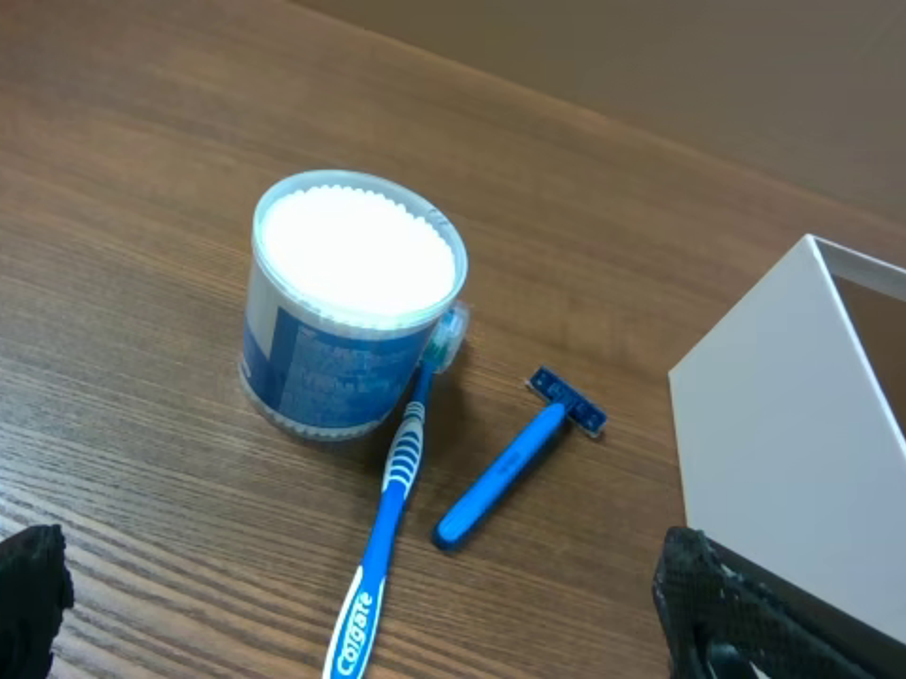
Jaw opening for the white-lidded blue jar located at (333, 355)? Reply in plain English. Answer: The white-lidded blue jar located at (333, 355): about 70mm.
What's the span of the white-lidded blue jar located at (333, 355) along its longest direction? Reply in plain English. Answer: It's about 110mm long.
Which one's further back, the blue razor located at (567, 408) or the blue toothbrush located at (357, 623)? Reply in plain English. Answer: The blue razor lies farther out.
